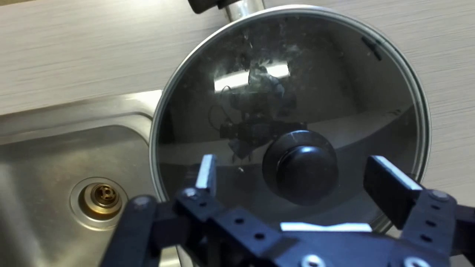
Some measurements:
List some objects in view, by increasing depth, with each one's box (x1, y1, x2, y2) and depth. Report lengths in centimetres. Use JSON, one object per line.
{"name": "glass pot lid", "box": [151, 7, 429, 229], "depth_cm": 22.3}
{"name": "stainless steel sink", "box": [0, 91, 161, 267], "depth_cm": 53.3}

